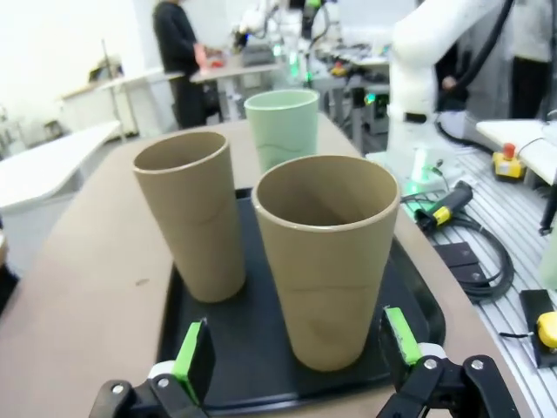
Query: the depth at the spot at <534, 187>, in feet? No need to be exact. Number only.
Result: 2
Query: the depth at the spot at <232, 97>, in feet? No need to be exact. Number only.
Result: 6
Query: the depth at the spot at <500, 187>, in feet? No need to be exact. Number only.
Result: 2
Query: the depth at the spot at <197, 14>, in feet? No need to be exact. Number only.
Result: 13
